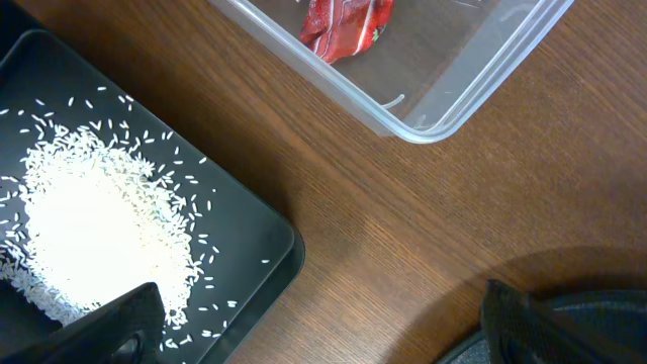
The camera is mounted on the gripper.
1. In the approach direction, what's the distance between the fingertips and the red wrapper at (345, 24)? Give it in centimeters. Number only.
16.9
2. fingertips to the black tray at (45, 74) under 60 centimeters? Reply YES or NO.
YES
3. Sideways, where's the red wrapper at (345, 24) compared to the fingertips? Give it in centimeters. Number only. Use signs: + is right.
+1.4
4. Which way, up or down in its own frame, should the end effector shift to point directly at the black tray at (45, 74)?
up
